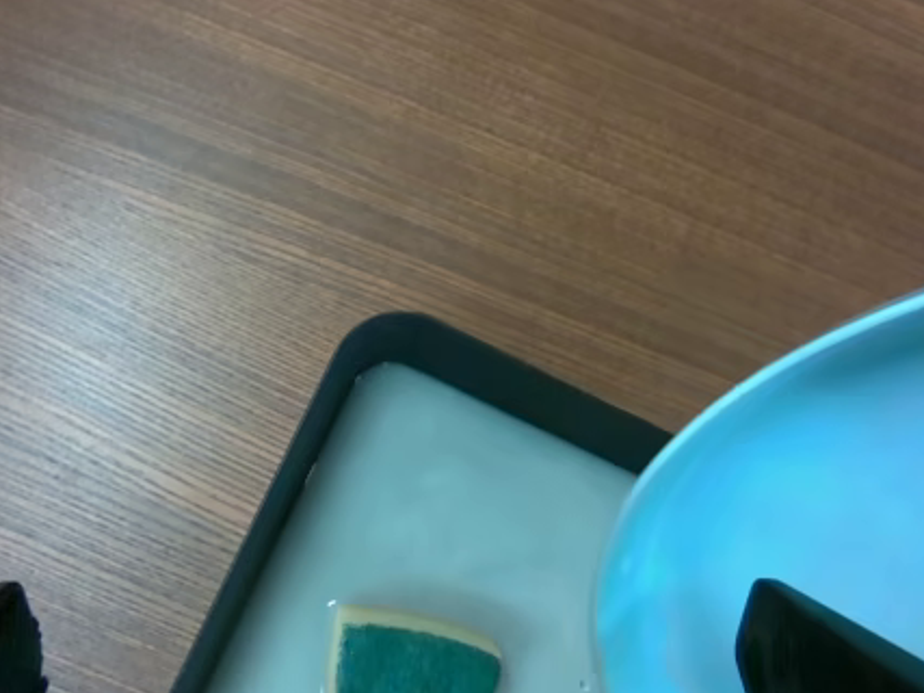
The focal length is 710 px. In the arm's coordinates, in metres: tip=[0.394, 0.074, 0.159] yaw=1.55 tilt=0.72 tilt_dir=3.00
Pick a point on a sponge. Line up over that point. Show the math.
Sponge: at (416, 665)
Spot straight below the gripper: (339, 582)
Gap right in the image ≈ 0.025 m
Gap up in the image ≈ -0.024 m
Image right, in the arm's axes = (cos(yaw), sin(yaw)) = (cos(1.55), sin(1.55)) = (0.021, 1.000)
Image up, in the arm's axes = (-sin(yaw), cos(yaw)) = (-1.000, 0.021)
Move = gap right × image right + gap up × image up = 0.025 × (0.021, 1.000) + (-0.024) × (-1.000, 0.021) = (0.025, 0.024) m
Target = tip + move = (0.394, 0.074) + (0.025, 0.024) = (0.419, 0.098) m
Length of the move = √(0.025² + 0.024²) = 0.035 m
Lined up before moving (within 0.02 m)? 0.035 ≥ 0.02, so no
